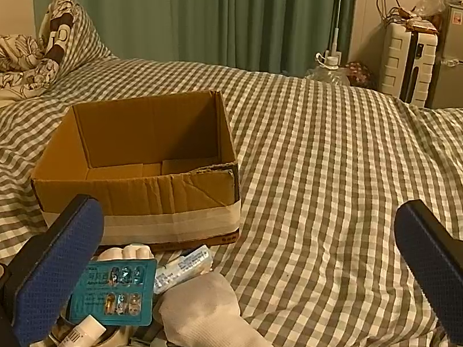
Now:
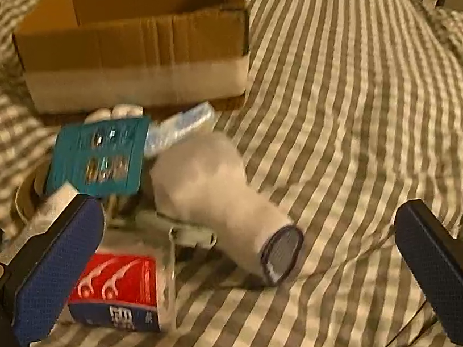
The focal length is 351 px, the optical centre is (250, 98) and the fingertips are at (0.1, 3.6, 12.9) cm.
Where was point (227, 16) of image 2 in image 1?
[218, 173]
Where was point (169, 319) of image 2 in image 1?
out of view
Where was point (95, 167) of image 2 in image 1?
[112, 301]
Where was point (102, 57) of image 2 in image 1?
[112, 206]
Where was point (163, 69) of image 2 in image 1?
[165, 216]
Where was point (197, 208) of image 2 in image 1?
[199, 340]
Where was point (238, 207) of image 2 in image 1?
[232, 341]
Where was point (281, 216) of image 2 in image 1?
[268, 344]
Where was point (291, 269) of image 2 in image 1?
out of view
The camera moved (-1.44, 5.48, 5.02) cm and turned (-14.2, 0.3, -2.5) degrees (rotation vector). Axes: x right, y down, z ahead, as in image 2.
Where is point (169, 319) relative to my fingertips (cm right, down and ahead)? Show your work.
Match in image 1: out of view, so can't triangulate
Estimated depth ≈ 15.8 cm
Right of the camera ≈ -4.4 cm
Down from the camera ≈ 11.9 cm
From the fingertips = (right, down, depth) − fingertips = (-4.4, 11.9, 15.8) − (0.1, 3.6, 12.9) = (-4.5, 8.3, 2.9) cm
Is that point where the fingertips would close? no
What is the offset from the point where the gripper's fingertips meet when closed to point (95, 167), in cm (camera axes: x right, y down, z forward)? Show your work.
Match in image 1: (112, 301)
Lens distortion: too large to triangulate
Estimated depth ≈ 23.9 cm
Right of the camera ≈ -11.6 cm
Down from the camera ≈ 5.2 cm
From the fingertips = (right, down, depth) − fingertips = (-11.6, 5.2, 23.9) − (0.1, 3.6, 12.9) = (-11.7, 1.6, 11.0) cm
Is that point where the fingertips would close? no
